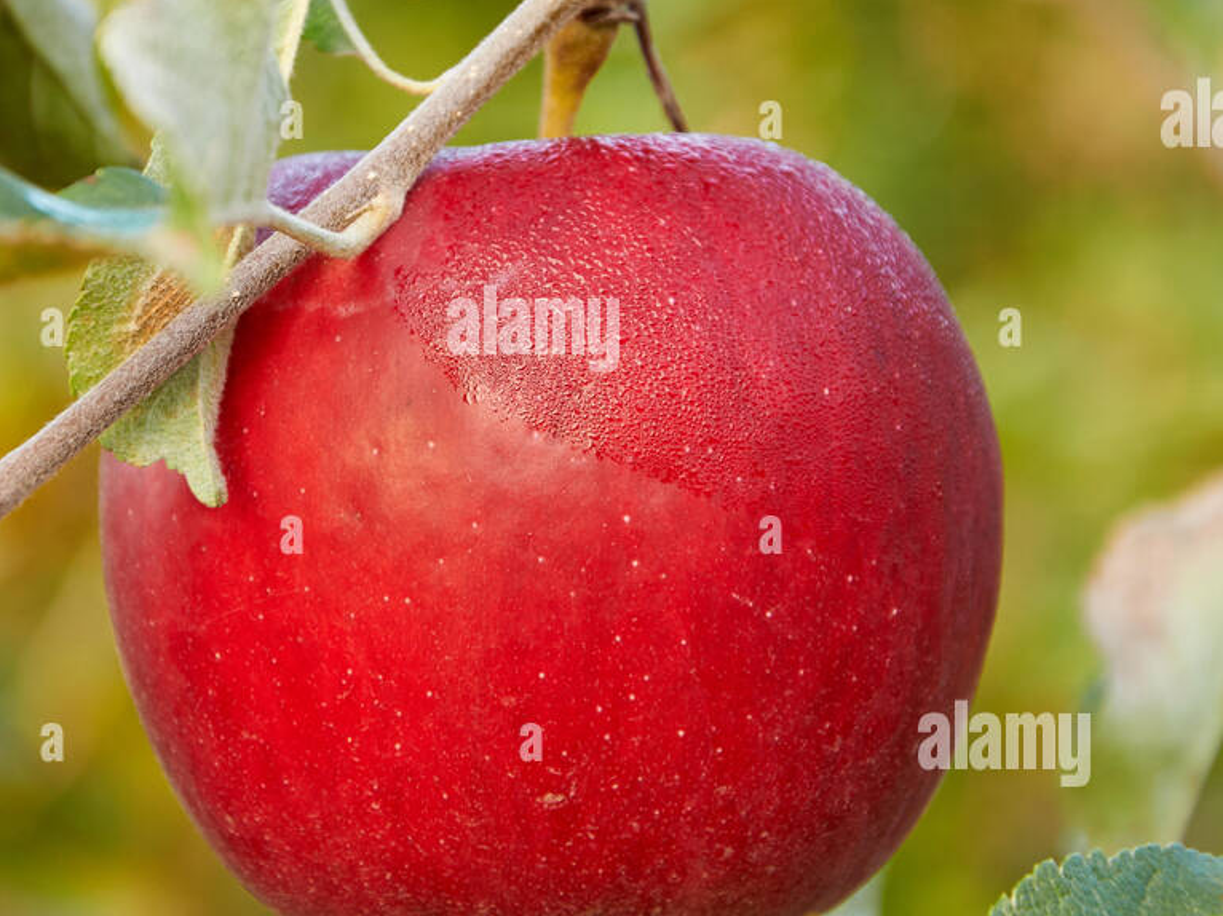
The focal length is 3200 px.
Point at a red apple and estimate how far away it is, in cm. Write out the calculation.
Pixel: (569, 556)
Edge pixels: (197, 814), (949, 308)
Size in pixels = sqrt((949 - 197)^2 + (814 - 308)^2) = 906 px
Real size ≈ 8.0 cm
Depth = focal length * real size / size in pixels = 3200 * 8.0 / 906 = 28.3 cm
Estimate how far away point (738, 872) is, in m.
0.288
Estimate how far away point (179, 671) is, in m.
0.293
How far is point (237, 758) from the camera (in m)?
0.291
